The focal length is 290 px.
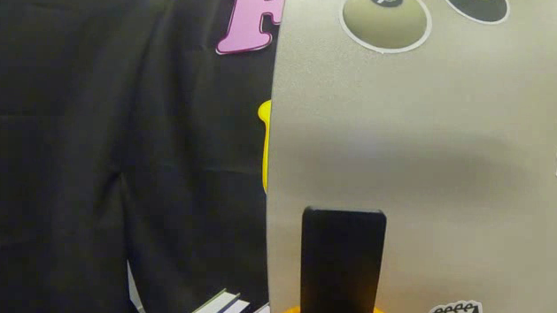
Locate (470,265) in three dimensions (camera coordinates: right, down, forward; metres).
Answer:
(0.104, 0.068, 0.123)

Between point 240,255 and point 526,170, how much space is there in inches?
26.81

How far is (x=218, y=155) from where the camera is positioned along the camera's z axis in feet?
2.39

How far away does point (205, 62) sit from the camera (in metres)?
0.77

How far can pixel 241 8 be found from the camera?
758mm

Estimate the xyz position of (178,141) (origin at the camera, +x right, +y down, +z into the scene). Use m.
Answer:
(-0.280, -0.055, 0.779)

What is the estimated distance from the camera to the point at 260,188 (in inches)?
26.88

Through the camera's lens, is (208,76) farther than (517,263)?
Yes

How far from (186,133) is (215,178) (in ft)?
0.56

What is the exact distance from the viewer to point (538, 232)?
0.11 meters

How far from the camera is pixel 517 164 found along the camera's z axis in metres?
0.12

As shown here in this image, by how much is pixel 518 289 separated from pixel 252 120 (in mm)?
651

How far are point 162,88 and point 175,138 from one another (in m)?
0.20

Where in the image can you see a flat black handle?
(343,259)

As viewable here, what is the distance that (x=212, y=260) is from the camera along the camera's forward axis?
721 mm

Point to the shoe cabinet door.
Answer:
(475, 153)

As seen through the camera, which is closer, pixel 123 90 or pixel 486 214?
pixel 486 214

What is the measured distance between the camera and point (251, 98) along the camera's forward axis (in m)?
0.71
